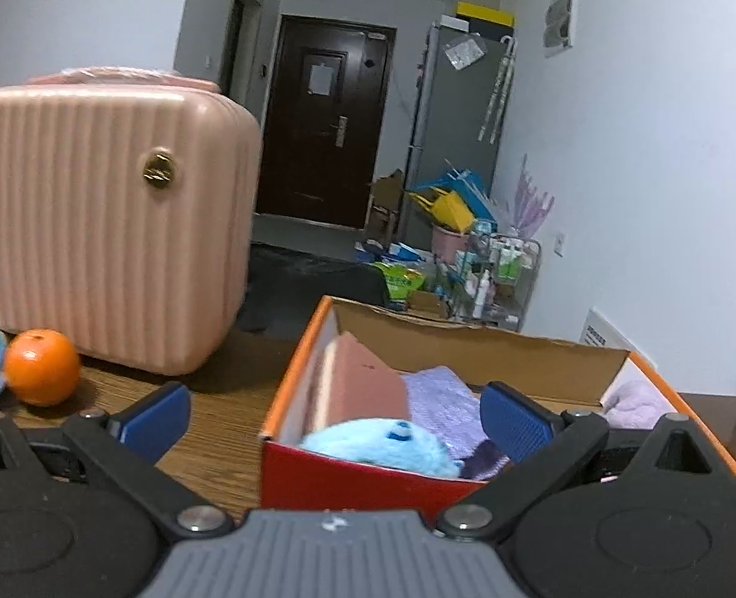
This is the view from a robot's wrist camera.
Please report the distance between the lens and the point at (x=144, y=153).
Answer:
0.28 meters
Given 6 meters, is the point at (x=283, y=80) nearer the camera than that? (Y/N)
Answer:
Y
How far into the scene is the point at (x=36, y=435), counting from the camera?
Answer:
0.08 meters
How far does the point at (x=220, y=555) sit from the point at (x=144, y=153)?
Answer:
0.30 meters
